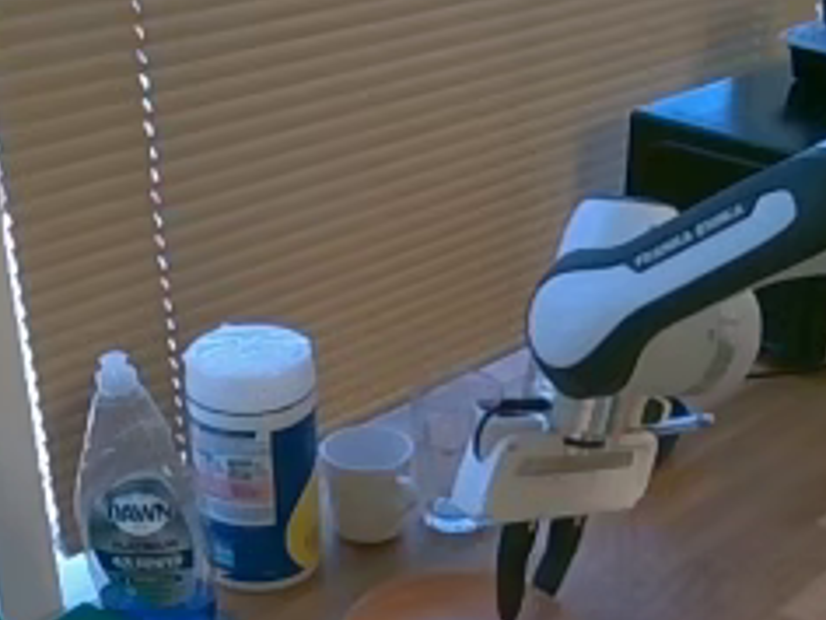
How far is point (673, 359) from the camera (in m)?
0.95
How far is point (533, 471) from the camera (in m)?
1.08
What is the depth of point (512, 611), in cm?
114.0
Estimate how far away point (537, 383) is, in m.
1.08
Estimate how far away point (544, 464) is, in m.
1.09
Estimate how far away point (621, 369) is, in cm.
92.3
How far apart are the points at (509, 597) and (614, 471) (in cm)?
13.4
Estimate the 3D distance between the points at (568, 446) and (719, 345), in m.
0.16
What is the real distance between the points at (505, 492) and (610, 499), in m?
0.13
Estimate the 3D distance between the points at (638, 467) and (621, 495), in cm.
2.7
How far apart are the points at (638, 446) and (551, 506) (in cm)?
10.1
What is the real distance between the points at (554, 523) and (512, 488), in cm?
10.3
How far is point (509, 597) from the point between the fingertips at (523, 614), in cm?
4.0
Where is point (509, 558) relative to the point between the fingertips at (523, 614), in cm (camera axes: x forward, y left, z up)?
-4.4, 1.6, 4.9
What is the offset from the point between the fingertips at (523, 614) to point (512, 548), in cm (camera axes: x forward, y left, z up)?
-5.1, 1.4, 5.7
